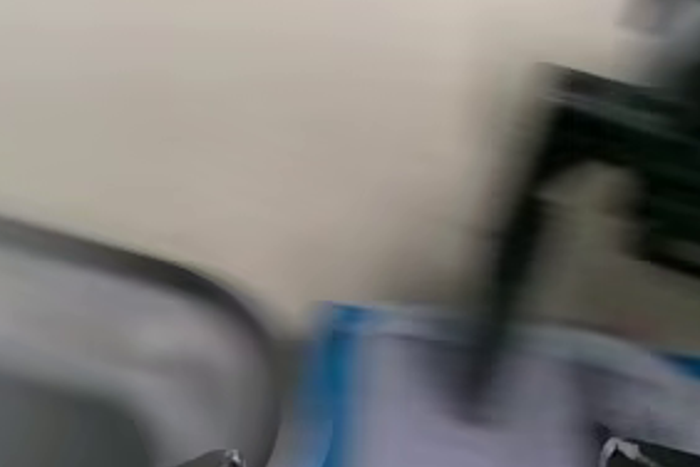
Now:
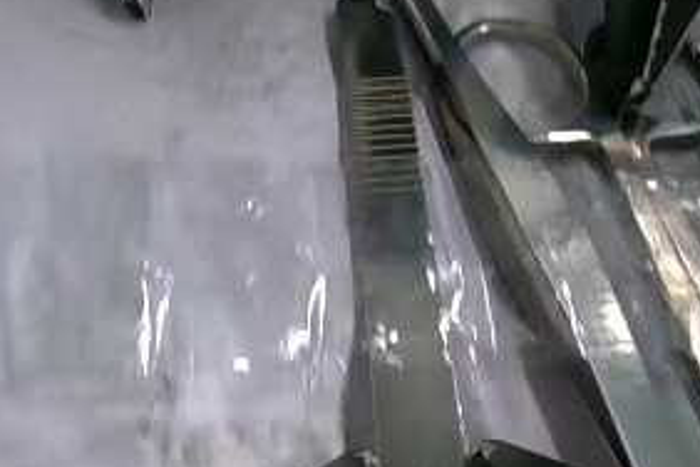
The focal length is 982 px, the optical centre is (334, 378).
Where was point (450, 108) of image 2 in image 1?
out of view
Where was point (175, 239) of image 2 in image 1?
out of view
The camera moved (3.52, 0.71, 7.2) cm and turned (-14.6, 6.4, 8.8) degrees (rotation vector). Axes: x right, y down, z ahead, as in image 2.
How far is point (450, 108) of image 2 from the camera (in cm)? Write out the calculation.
Match in image 1: out of view, so can't triangulate
Depth by eye ≈ 14.3 cm
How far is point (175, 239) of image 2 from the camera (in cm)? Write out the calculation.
Match in image 1: out of view, so can't triangulate
Depth by eye ≈ 12.9 cm
